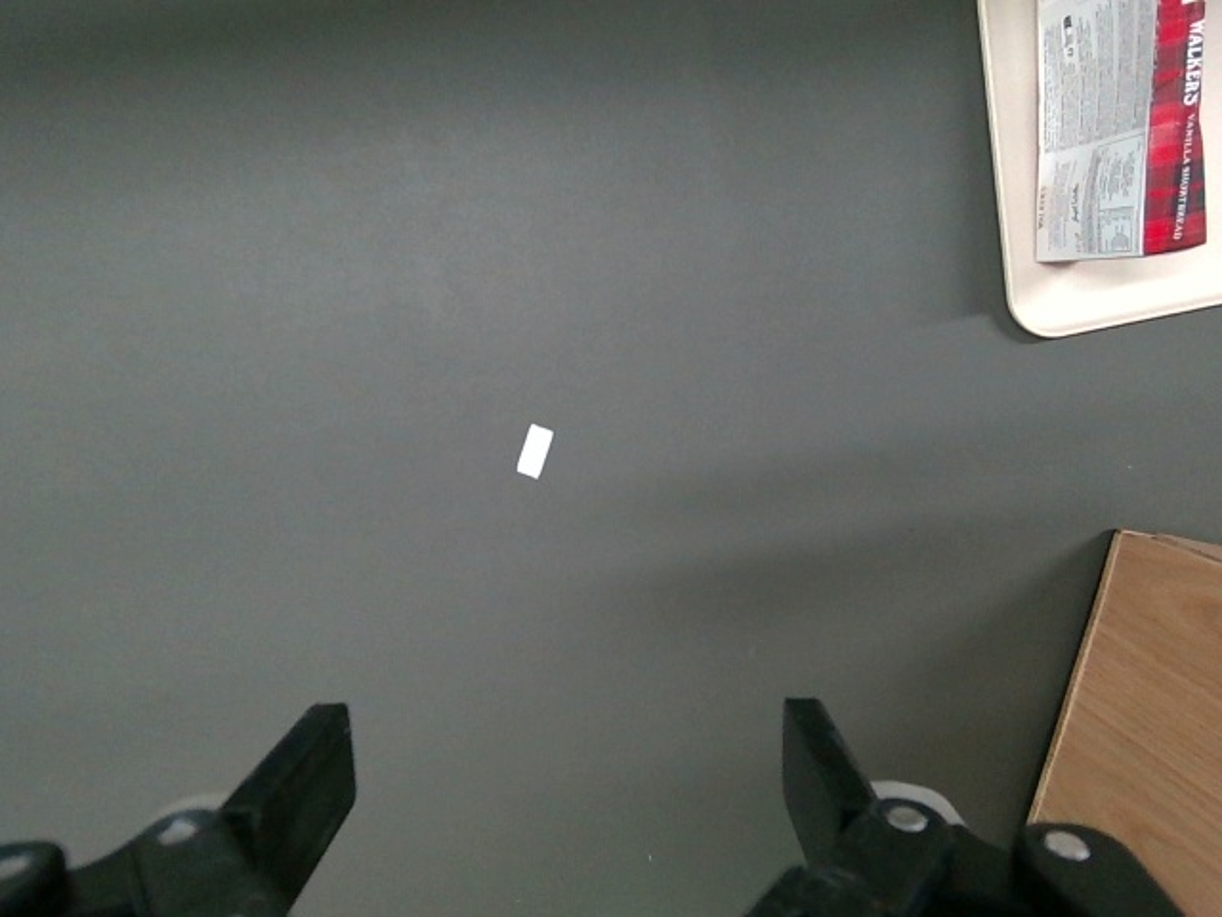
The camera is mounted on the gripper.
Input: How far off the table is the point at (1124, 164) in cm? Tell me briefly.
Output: Its height is 7.8 cm.
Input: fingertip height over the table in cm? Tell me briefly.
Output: I'd estimate 39.1 cm.
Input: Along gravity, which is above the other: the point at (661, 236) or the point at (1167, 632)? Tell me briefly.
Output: The point at (1167, 632) is higher.
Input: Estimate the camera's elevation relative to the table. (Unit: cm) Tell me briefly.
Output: It's 54.2 cm up.
